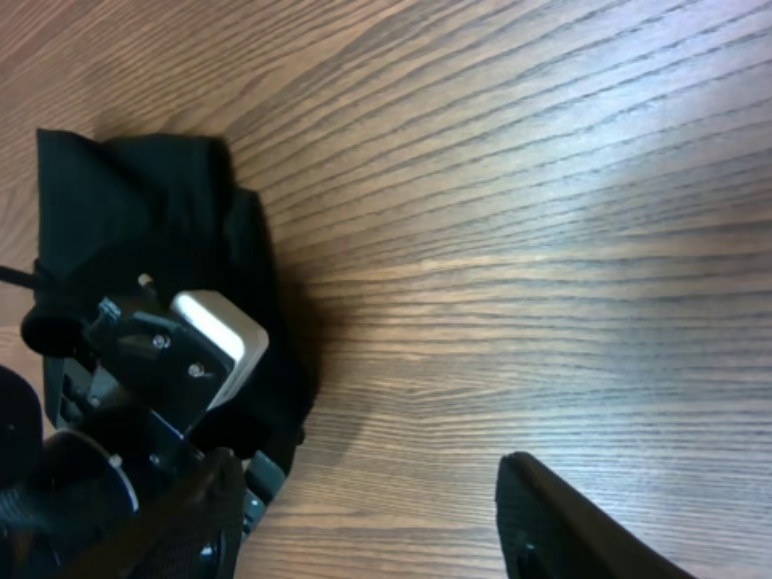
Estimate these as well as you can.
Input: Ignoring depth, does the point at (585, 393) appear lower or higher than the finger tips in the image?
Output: higher
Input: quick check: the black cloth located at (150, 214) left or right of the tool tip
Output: left
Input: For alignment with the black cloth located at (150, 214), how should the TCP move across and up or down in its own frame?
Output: left 13.8 cm / down 2.2 cm
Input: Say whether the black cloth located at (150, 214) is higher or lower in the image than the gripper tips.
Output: higher
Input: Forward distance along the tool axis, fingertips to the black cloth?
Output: 24.1 cm
